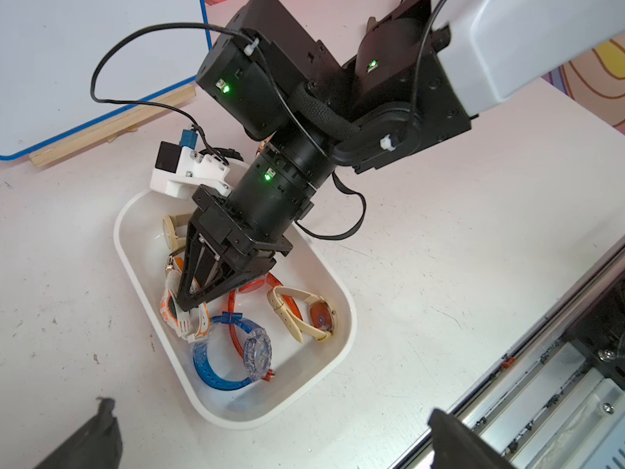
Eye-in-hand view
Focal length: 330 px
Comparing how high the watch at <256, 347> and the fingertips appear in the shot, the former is higher.
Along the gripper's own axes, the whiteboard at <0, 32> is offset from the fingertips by 25.9 cm to the left, 12.0 cm up and 30.5 cm forward.
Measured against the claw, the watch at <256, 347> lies left.
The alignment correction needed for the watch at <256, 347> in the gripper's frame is 1.2 cm to the left and 12.4 cm down.
